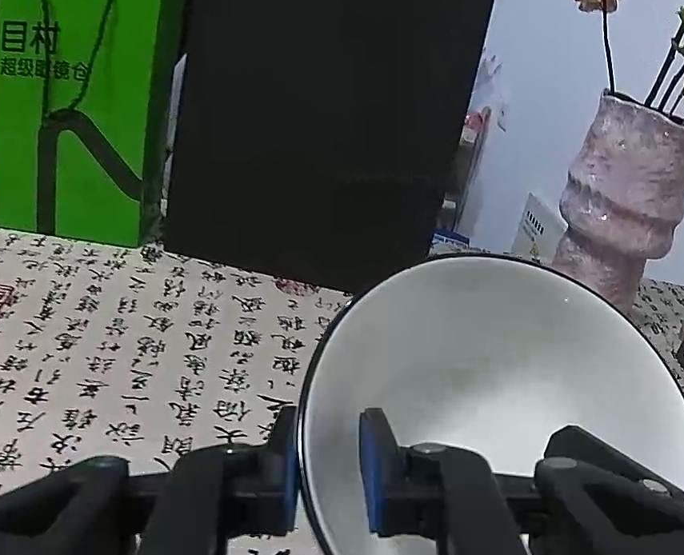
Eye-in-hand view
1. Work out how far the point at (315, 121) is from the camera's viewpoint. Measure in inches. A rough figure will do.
21 inches
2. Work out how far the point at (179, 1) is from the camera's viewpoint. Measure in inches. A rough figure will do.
21 inches
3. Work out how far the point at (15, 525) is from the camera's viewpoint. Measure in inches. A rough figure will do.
3 inches
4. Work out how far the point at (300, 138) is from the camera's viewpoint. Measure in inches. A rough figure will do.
21 inches
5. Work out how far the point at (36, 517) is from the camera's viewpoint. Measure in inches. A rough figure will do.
3 inches
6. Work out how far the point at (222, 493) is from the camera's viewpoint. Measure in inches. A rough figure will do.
4 inches
